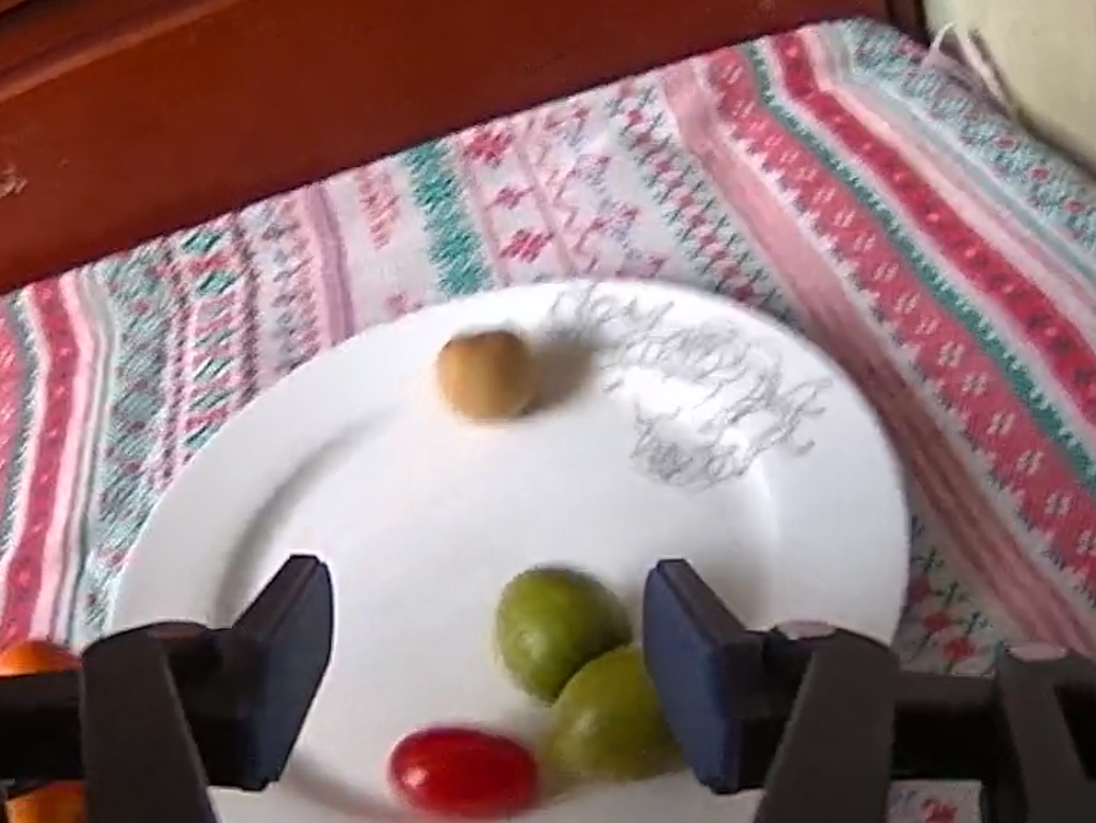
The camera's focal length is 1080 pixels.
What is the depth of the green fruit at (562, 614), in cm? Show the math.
Actual size ≈ 2.7 cm
Edges: (503, 663), (599, 585)
Size in pixels = √((599 − 503)² + (663 − 585)²) = 124 px
Distance from the camera = focal length × actual size ÷ size in pixels = 1080 × 2.7 ÷ 124 = 23.5 cm
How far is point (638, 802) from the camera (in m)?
0.197
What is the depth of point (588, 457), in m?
0.286
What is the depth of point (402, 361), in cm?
32.9
